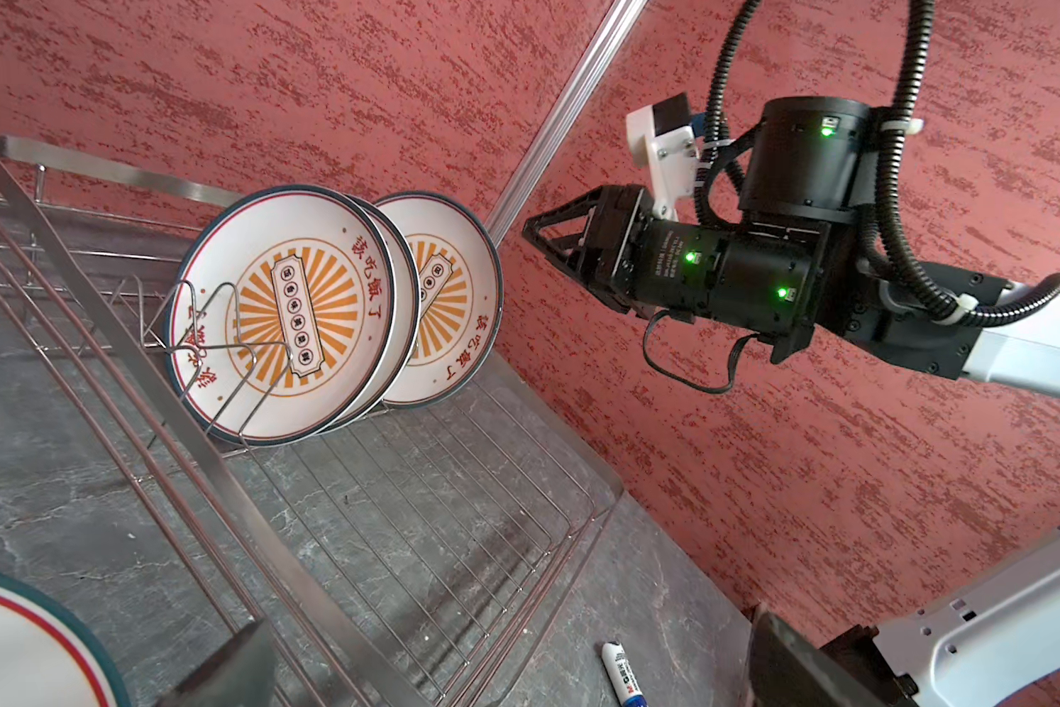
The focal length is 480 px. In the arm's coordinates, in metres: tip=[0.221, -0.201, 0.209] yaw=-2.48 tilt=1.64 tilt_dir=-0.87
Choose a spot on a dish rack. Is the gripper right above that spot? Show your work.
Dish rack: at (309, 537)
Spot straight below the gripper: below the image
Error right in the image: about -0.035 m
Error up in the image: about 0.206 m
Image right, in the arm's axes = (cos(yaw), sin(yaw)) = (cos(-2.48), sin(-2.48)) = (-0.789, -0.614)
Image up, in the arm's axes = (-sin(yaw), cos(yaw)) = (0.614, -0.789)
Move = error right * image right + error up * image up = -0.035 * (-0.789, -0.614) + 0.206 * (0.614, -0.789) = (0.154, -0.141) m
Target = tip + move = (0.221, -0.201) + (0.154, -0.141) = (0.375, -0.342) m
Distance to move = sqrt(0.154^2 + (-0.141)^2) = 0.209 m
Lined up (within 0.02 m)? 0.209 >= 0.02, so no
